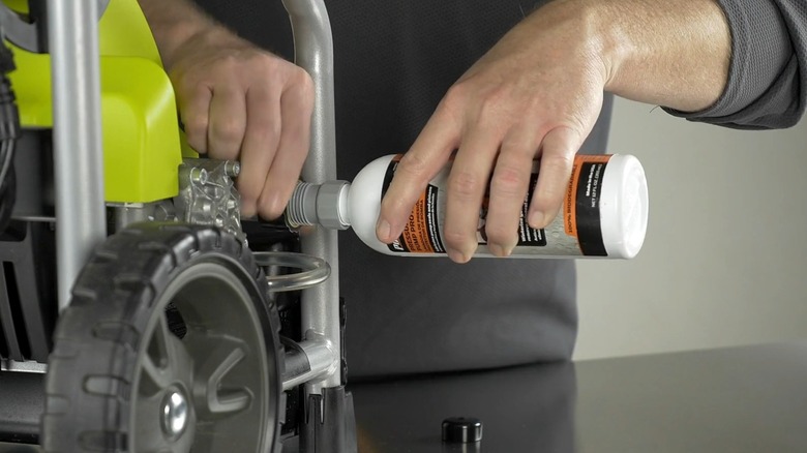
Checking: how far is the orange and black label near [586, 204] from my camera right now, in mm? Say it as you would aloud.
Nine hundred sixty-four millimetres.
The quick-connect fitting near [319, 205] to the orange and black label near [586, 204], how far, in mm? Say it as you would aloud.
One hundred eighty-one millimetres.
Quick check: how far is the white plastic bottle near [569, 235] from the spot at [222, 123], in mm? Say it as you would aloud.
Two hundred thirty-two millimetres.
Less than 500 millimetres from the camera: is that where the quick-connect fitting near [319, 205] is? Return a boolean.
False
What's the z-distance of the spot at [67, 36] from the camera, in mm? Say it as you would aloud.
Seven hundred ninety-seven millimetres.
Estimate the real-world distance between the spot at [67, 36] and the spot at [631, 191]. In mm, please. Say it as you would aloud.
Three hundred fifty-four millimetres.
